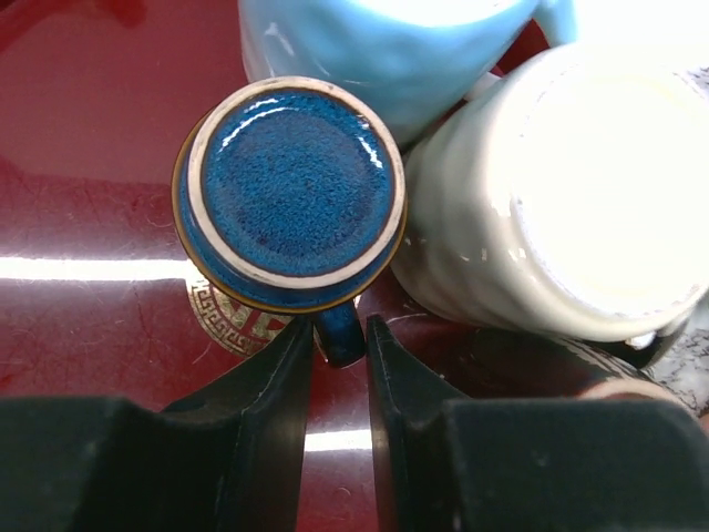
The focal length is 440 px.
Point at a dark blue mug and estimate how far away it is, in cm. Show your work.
Pixel: (290, 182)
Edges: (239, 299), (367, 106)
Span in the image = sqrt((367 - 239)**2 + (299 - 106)**2) = 232 px
True span ~ 5.7 cm
Distance from the camera = focal length * true span / span in the image = 440 * 5.7 / 232 = 10.8 cm
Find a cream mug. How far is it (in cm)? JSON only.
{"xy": [576, 201], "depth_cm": 11.1}
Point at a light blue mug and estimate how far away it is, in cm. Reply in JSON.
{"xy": [376, 44], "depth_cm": 10.2}
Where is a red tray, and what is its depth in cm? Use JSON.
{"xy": [89, 143], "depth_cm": 16.3}
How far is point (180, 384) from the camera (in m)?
0.168
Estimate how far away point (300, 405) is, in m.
0.113
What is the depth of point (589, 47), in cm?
11.1
